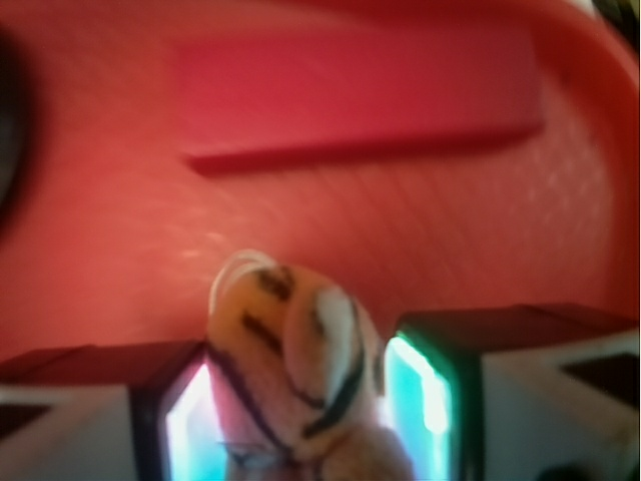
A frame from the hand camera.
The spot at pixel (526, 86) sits 7.8 centimetres from the camera.
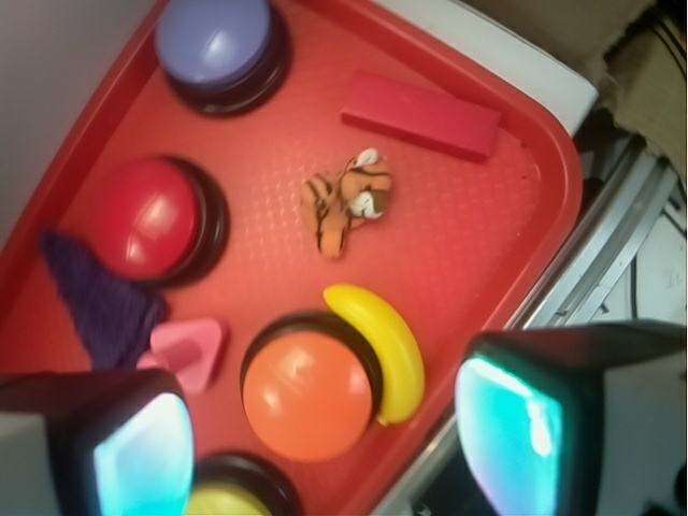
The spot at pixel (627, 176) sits 19.8 centimetres from the camera.
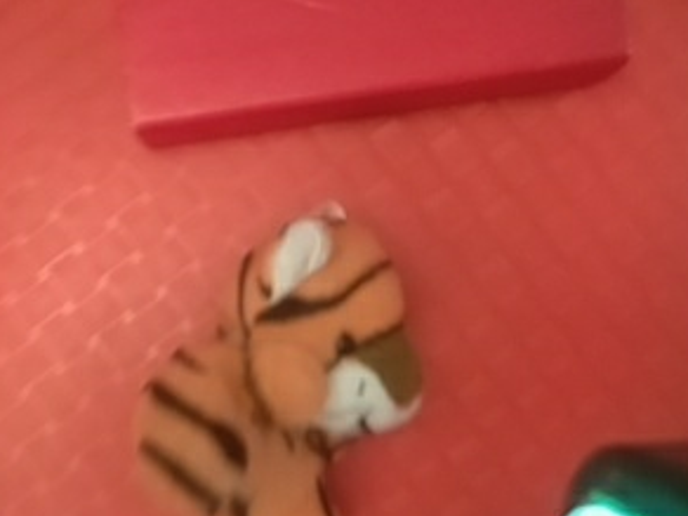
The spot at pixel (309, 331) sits 11.7 centimetres from the camera.
